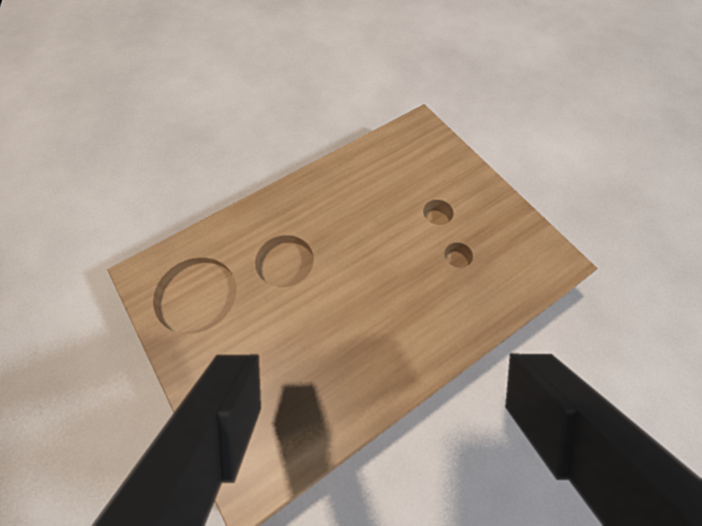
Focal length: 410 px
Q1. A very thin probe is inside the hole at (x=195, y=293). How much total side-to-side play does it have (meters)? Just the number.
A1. 0.03

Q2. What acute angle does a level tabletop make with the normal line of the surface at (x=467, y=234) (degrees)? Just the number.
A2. 90

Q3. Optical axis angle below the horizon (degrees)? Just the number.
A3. 64

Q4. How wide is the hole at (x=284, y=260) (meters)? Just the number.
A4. 0.02

